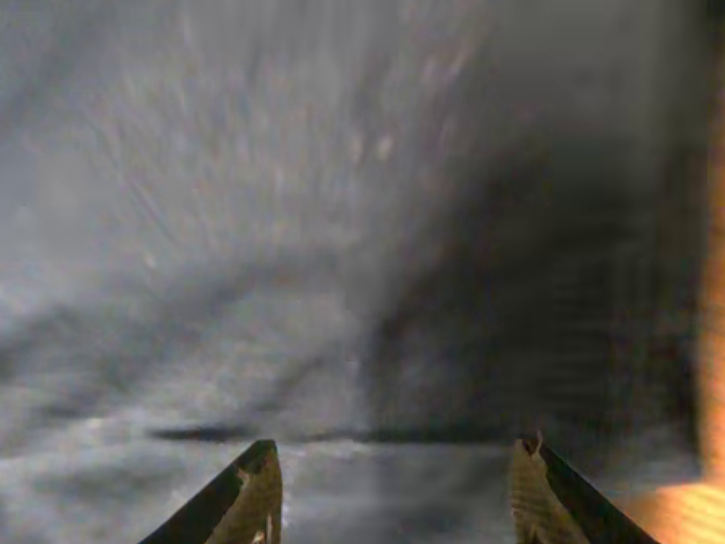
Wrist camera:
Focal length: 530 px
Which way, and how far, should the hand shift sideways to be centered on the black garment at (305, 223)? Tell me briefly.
Approximately 2.2 cm to the left.
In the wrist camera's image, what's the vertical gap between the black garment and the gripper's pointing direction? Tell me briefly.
3.1 cm up.
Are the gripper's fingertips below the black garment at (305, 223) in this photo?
Yes.
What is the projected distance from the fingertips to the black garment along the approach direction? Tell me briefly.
Around 5.6 cm to go.
